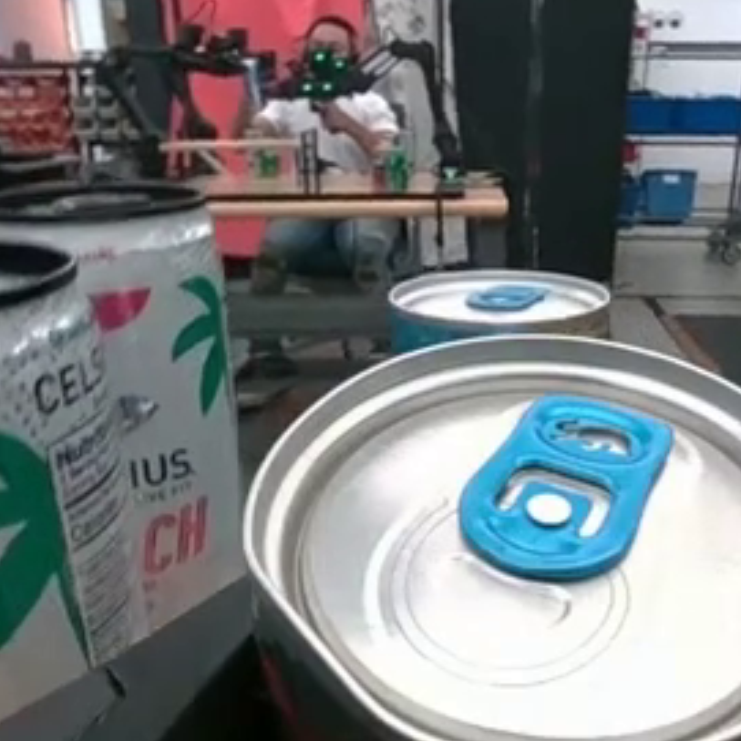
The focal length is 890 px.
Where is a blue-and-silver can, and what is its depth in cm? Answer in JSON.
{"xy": [490, 302], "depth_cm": 20.3}
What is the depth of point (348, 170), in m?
2.673
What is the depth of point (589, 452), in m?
0.086
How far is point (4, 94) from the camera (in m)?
4.402
